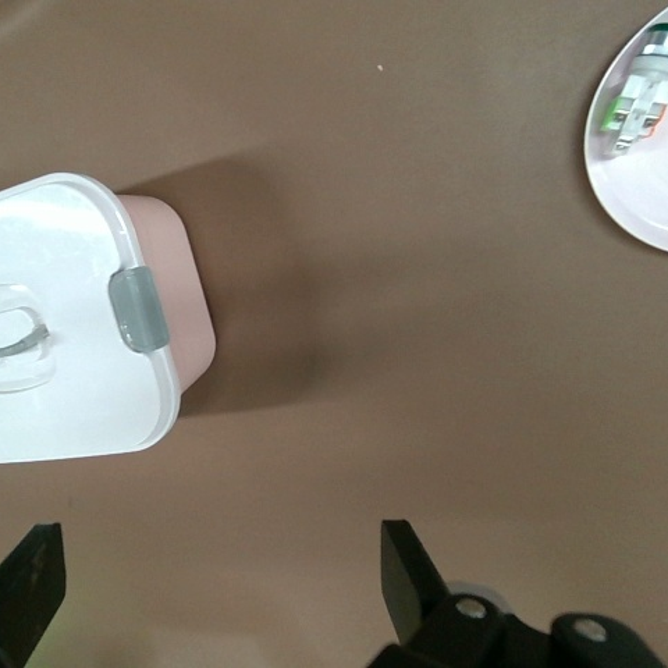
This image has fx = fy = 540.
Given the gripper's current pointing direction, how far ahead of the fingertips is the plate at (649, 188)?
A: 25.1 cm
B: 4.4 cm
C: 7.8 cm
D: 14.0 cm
A
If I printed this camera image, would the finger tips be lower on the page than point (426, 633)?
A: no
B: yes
A
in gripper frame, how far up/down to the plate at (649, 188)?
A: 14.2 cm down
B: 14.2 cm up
B
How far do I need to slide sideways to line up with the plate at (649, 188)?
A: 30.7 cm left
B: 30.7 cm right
B
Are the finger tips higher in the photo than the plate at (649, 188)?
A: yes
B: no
B
